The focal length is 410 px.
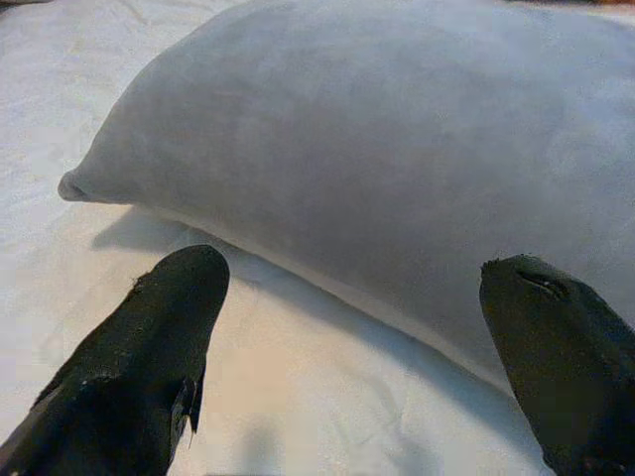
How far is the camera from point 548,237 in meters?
0.151

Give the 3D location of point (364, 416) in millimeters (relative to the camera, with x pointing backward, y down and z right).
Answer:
(-236, 103, 26)

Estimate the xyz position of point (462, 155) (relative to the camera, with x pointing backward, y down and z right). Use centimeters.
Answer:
(-16.5, -3.4, 5.8)

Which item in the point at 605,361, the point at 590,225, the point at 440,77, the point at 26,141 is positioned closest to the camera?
the point at 605,361

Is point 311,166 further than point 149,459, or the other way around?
point 311,166

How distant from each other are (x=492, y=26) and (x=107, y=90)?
19.59 inches

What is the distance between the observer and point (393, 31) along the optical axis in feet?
0.636

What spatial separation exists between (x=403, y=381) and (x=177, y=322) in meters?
0.205

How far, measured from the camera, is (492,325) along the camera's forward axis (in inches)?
3.79

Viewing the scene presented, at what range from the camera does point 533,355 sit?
79 millimetres

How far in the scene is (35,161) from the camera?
424 mm

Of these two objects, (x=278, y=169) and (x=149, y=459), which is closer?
(x=149, y=459)

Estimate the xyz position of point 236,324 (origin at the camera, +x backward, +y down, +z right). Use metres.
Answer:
(-0.276, 0.058, -0.057)

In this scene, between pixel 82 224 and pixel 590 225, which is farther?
pixel 82 224

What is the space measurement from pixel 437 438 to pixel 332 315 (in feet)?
0.317

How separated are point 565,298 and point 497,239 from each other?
0.298 ft

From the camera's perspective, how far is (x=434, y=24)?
0.631 feet

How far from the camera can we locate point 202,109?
0.217m

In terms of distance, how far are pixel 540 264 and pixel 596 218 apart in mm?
80

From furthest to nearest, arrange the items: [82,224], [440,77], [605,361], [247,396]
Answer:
[82,224] > [247,396] > [440,77] > [605,361]

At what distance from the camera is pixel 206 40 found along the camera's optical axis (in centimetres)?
23.0

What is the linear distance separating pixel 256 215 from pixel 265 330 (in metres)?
0.093

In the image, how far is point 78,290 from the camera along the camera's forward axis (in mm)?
303
